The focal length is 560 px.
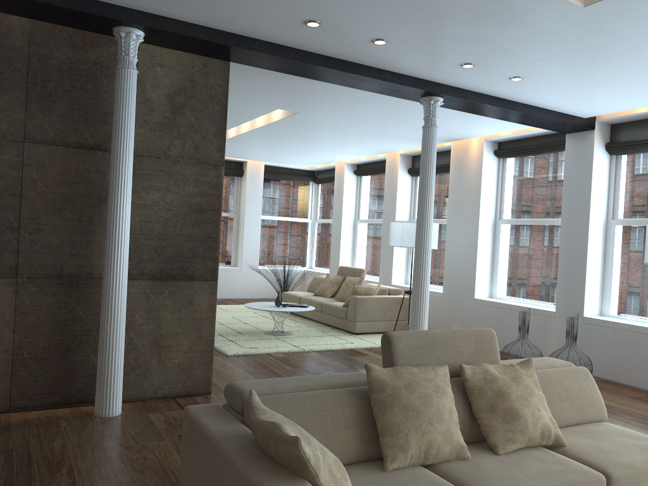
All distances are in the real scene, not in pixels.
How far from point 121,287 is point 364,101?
3503 mm

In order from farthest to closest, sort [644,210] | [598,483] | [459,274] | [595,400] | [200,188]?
[459,274]
[644,210]
[200,188]
[595,400]
[598,483]

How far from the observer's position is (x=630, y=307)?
651cm

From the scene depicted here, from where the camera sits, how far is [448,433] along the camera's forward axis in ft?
8.85

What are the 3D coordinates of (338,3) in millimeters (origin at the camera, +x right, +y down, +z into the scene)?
(95, -1604, 3757)

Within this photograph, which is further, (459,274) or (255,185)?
(255,185)

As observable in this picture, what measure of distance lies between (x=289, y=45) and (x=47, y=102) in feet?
6.33

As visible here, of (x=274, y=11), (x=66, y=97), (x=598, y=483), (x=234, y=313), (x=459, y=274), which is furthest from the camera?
(x=234, y=313)

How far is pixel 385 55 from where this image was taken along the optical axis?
4.75 m

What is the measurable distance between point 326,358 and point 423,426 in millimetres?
4093

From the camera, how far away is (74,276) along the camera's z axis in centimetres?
432

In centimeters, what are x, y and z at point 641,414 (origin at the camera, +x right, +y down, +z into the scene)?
(286, 155, 506)

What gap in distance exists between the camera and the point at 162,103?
15.1 ft

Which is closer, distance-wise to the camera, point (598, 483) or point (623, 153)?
point (598, 483)

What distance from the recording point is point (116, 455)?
3.49 meters

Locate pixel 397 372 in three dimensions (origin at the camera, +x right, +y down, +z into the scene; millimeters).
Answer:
(365, 641, 2781)

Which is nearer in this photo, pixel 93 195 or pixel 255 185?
pixel 93 195

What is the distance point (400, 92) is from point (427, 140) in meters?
0.55

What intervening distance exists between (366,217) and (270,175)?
256 centimetres

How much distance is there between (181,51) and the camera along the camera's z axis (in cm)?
466

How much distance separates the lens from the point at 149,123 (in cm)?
456

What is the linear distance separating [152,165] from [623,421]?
4.52m

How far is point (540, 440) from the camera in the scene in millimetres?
2933
